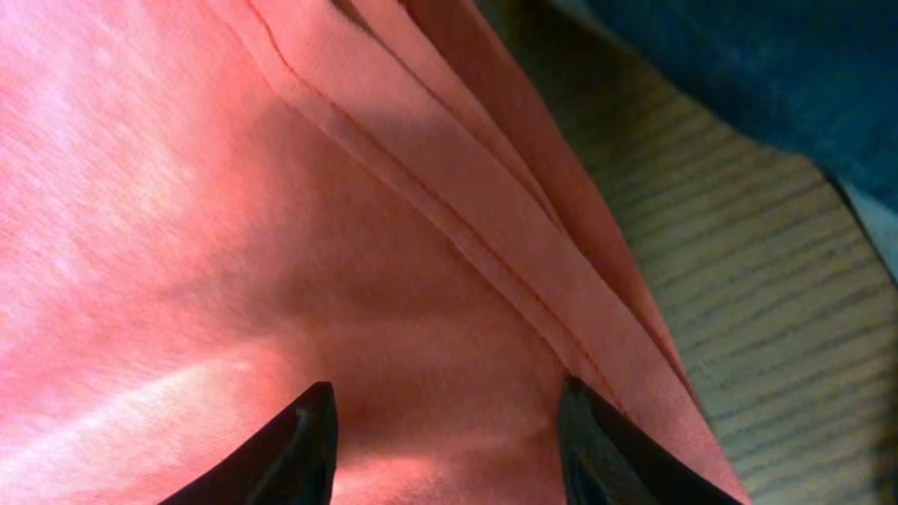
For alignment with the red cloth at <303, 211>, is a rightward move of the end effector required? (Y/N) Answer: N
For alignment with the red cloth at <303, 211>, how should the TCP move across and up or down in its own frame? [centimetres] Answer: 3.0 cm left, 3.8 cm up
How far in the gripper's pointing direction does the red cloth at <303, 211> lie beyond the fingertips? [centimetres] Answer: 2.0 cm
